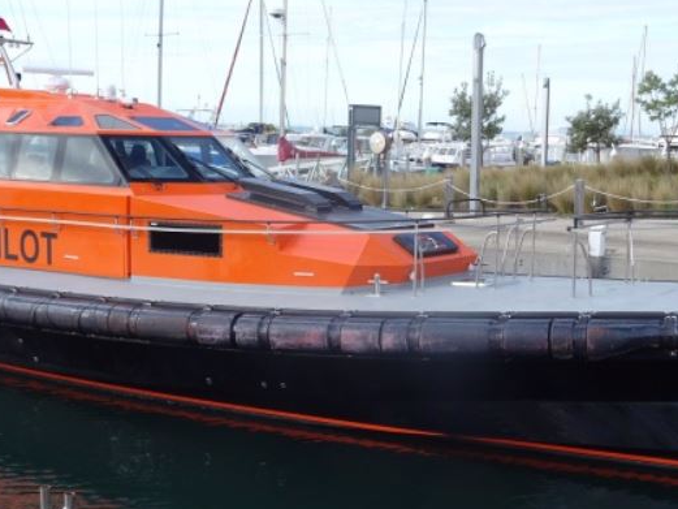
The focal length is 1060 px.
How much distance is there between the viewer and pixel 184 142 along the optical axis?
33.1 ft

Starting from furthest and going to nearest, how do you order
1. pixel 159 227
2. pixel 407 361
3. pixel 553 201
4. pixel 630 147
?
pixel 630 147 → pixel 553 201 → pixel 159 227 → pixel 407 361

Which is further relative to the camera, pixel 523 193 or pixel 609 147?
pixel 609 147

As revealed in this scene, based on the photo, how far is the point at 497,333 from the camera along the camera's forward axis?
295 inches

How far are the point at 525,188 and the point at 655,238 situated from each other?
16.1 feet

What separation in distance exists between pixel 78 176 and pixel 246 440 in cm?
298

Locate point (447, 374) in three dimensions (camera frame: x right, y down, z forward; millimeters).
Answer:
(809, 896, 7875)

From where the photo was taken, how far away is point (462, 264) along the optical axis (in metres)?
9.61

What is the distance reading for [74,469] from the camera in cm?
839

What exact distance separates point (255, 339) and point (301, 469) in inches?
42.3

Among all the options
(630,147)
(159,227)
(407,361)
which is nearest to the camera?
(407,361)

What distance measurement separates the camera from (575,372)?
7526 mm

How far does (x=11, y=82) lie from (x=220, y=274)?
5065 mm

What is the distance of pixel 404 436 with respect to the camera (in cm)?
844

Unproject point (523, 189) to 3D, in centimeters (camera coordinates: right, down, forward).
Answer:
(329, -116, 1872)

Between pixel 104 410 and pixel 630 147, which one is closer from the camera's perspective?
pixel 104 410

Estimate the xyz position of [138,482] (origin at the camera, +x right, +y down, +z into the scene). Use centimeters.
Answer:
(-152, 173, 809)

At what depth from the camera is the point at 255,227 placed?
8.93m

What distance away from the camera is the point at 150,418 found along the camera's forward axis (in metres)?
9.44

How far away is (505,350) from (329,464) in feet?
5.90

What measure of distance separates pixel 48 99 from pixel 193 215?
8.40ft

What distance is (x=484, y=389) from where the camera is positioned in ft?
25.9

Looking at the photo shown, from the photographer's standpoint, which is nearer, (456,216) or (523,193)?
(456,216)
